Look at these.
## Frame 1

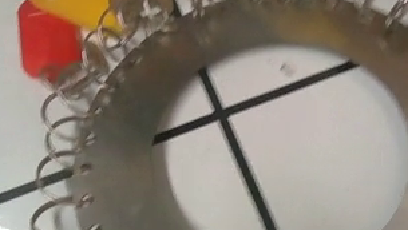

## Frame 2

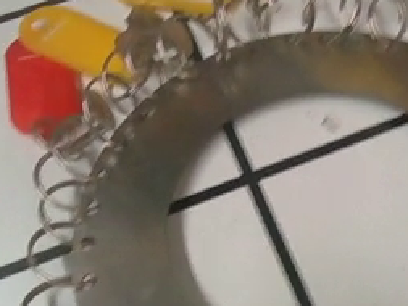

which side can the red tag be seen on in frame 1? Left.
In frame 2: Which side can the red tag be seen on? Left.
